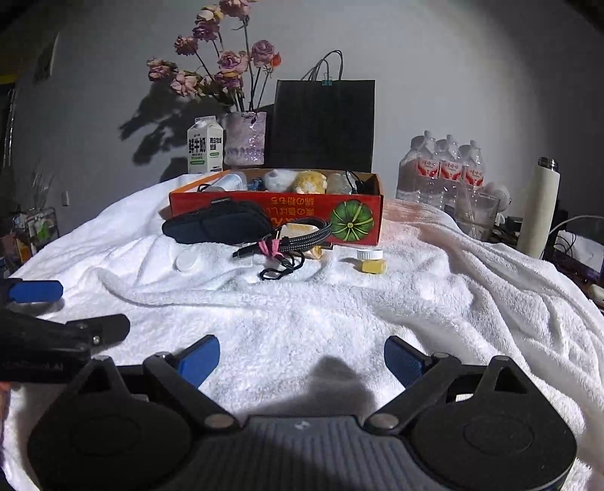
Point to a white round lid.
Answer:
(189, 261)

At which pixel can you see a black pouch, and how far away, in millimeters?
(219,227), 306 millimeters

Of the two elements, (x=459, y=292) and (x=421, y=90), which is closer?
(x=459, y=292)

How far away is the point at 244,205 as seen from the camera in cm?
29.5

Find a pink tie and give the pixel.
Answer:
(275, 248)

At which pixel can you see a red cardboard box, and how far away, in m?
[302,212], 0.363 m

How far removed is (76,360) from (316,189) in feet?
1.363

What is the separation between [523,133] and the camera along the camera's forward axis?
1.682 feet

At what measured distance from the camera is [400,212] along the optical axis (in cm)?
49.3

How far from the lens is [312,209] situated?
1.172ft

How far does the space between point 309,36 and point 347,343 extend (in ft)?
2.617

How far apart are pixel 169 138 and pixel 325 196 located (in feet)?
2.575

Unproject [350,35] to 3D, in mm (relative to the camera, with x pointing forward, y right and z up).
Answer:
(547, 126, 634)

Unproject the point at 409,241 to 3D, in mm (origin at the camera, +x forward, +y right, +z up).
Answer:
(386, 153, 45)

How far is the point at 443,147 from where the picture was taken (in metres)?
0.607

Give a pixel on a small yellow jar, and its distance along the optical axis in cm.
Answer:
(372, 263), 28.7 cm

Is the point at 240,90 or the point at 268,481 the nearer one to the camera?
the point at 268,481

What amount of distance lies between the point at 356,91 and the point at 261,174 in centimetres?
29.4

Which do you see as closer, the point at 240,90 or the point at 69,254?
the point at 69,254

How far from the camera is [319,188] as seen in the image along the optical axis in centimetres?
45.5

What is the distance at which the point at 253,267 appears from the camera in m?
0.289

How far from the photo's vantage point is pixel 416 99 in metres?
0.581
